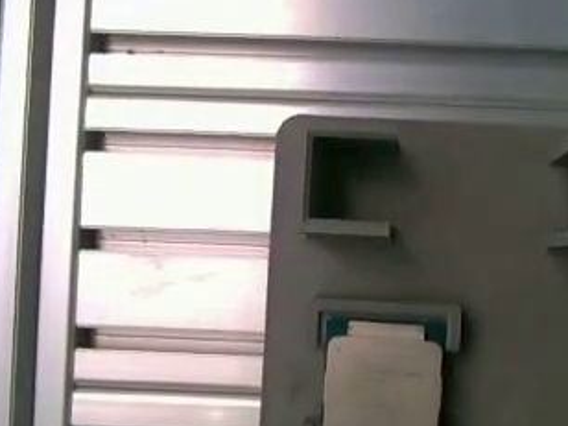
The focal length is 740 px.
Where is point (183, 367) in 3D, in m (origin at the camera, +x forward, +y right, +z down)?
(0.302, -0.039, 0.062)

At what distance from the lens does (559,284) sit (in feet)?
0.895

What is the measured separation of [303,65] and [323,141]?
0.053 meters

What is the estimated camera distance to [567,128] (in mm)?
277

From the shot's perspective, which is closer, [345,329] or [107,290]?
[345,329]

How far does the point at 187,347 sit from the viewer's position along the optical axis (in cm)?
30.3

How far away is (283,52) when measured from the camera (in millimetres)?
303

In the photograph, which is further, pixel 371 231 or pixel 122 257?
pixel 122 257

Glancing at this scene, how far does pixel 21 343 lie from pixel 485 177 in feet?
0.649

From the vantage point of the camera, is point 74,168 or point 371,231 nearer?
point 371,231

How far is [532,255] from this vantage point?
0.275 metres

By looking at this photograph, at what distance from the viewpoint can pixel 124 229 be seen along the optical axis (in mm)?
309

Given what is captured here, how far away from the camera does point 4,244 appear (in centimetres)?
31.4

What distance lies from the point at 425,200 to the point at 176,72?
11.4cm

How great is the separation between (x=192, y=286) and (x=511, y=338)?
128mm

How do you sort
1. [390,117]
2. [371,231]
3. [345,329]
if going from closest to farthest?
[371,231], [345,329], [390,117]

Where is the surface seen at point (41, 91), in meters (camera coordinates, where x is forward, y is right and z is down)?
(0.316, -0.097, -0.049)

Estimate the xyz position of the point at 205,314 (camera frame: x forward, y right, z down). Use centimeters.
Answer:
(30.1, -3.0, 4.1)

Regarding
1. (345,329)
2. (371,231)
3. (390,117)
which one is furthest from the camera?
(390,117)

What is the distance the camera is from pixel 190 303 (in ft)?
0.991

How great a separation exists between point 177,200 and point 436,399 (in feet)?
0.424

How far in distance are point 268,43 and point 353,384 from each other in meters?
0.141

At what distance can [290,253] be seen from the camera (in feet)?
0.950
